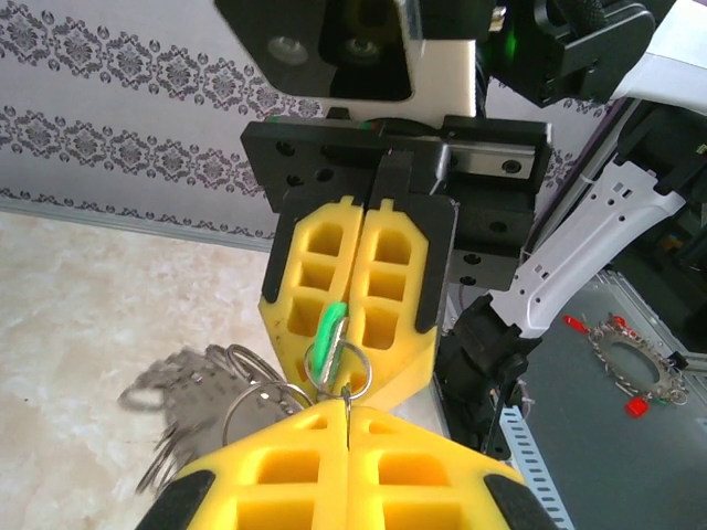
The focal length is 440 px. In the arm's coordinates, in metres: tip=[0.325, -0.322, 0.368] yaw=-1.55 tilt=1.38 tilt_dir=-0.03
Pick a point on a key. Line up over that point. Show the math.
Key: at (328, 335)
Where the gripper would land: below the image
Offset right in the image ≈ -0.006 m
Offset up in the image ≈ 0.025 m
Image right, in the arm's axes = (cos(yaw), sin(yaw)) = (cos(-1.55), sin(-1.55)) = (0.021, -1.000)
Image up, in the arm's axes = (-sin(yaw), cos(yaw)) = (1.000, 0.021)
Move = offset right × image right + offset up × image up = -0.006 × (0.021, -1.000) + 0.025 × (1.000, 0.021) = (0.025, 0.007) m
Target = tip + move = (0.325, -0.322) + (0.025, 0.007) = (0.350, -0.315) m
Length of the move = √(0.025² + 0.007²) = 0.026 m
Lined up already (within 0.02 m)? 0.026 ≥ 0.02, so no
